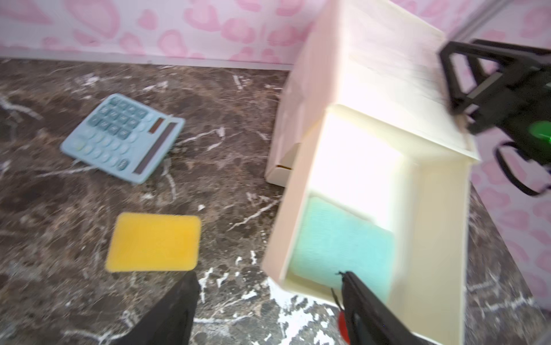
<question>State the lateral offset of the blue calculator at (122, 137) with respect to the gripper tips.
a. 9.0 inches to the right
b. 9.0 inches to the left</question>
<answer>b.</answer>
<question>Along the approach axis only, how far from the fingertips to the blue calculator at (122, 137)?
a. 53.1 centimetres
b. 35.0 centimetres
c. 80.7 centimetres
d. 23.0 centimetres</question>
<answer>d.</answer>
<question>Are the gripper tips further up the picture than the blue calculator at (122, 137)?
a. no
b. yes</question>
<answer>a.</answer>
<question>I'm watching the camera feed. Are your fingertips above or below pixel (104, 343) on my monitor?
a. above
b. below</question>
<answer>a.</answer>
